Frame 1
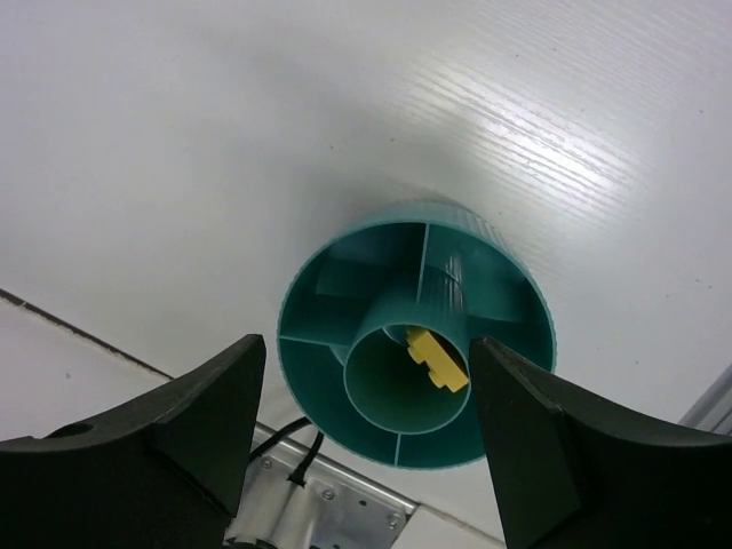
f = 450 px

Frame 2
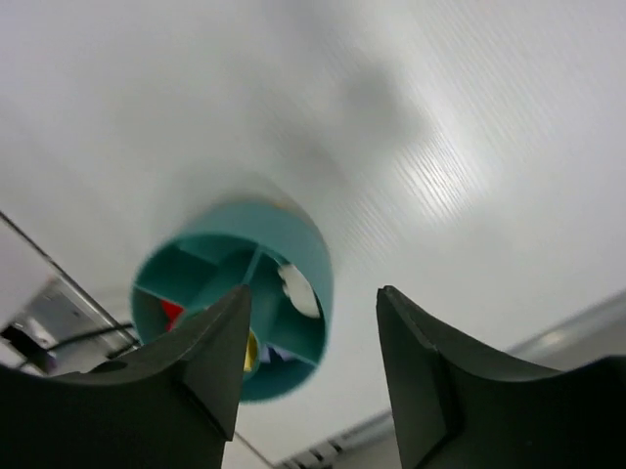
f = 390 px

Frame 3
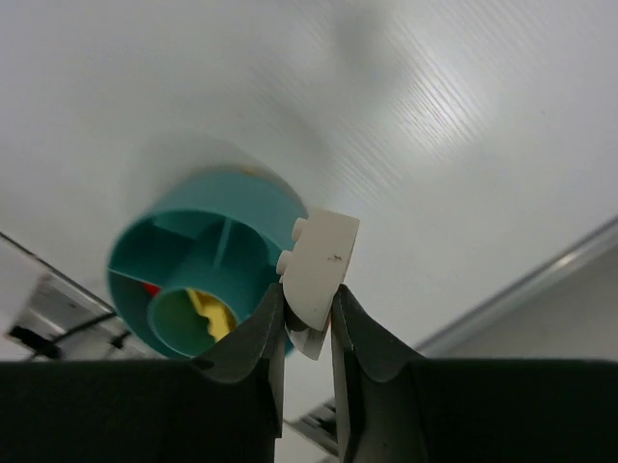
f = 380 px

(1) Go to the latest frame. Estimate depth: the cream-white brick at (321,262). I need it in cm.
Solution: ~13.4 cm
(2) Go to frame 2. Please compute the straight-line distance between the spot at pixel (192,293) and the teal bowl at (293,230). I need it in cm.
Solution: ~9.0 cm
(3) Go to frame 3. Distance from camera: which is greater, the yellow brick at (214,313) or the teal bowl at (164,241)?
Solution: The teal bowl
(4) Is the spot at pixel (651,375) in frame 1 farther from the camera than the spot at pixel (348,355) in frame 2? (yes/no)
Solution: No
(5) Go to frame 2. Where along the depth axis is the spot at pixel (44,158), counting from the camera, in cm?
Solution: ~34.5 cm
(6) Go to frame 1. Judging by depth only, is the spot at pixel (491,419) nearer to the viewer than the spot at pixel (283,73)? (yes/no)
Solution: Yes
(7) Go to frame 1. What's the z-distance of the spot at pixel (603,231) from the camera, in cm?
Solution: ~29.2 cm
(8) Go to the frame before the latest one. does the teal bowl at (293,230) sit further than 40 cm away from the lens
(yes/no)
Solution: No
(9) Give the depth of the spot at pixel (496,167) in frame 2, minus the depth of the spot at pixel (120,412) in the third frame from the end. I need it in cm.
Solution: 22.4 cm
